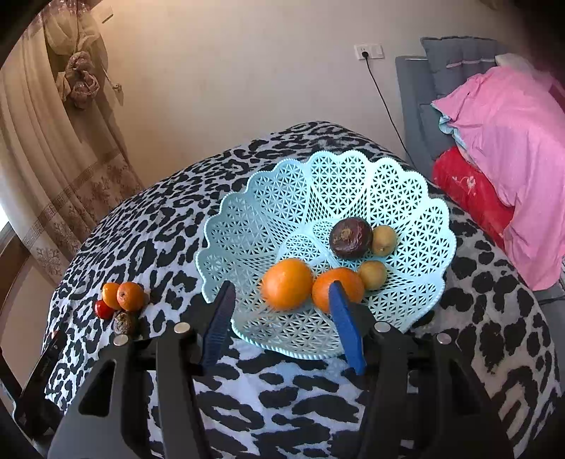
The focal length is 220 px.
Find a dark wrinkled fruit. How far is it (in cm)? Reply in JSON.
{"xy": [352, 234], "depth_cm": 17.9}
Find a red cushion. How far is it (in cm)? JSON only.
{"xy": [462, 180], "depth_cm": 75.9}
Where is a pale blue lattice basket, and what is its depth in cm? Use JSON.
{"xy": [289, 208], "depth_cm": 25.3}
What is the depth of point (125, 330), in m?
0.184
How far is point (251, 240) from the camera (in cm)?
22.8
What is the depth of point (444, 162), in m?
0.861
